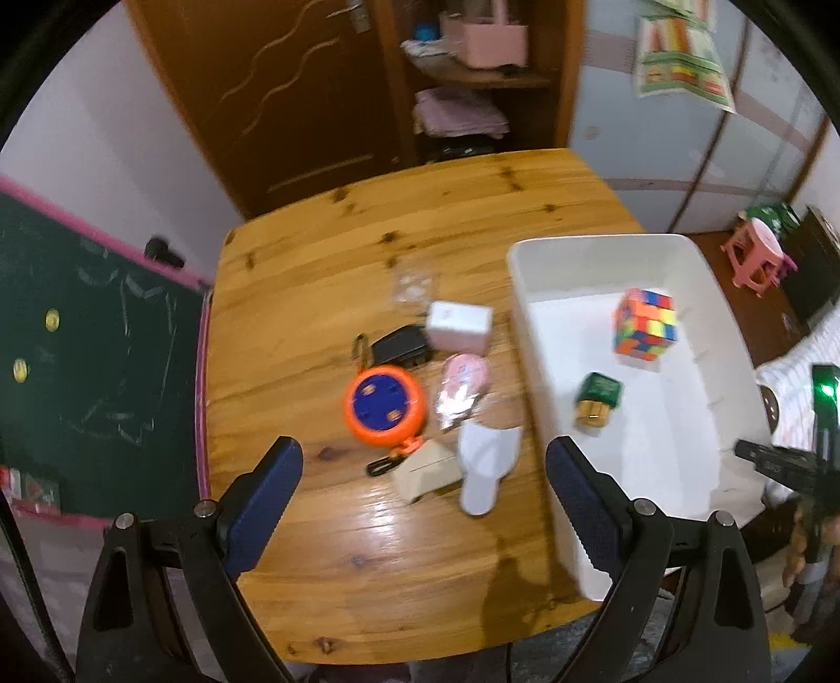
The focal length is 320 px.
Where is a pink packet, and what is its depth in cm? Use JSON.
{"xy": [462, 384], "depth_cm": 30.6}
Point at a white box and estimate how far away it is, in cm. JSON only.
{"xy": [460, 326], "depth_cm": 29.1}
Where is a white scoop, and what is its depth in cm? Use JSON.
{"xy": [486, 465], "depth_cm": 26.8}
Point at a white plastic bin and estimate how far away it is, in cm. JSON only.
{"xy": [531, 326], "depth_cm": 24.8}
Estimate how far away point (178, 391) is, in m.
0.467
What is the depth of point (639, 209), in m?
1.005
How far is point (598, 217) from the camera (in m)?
0.401
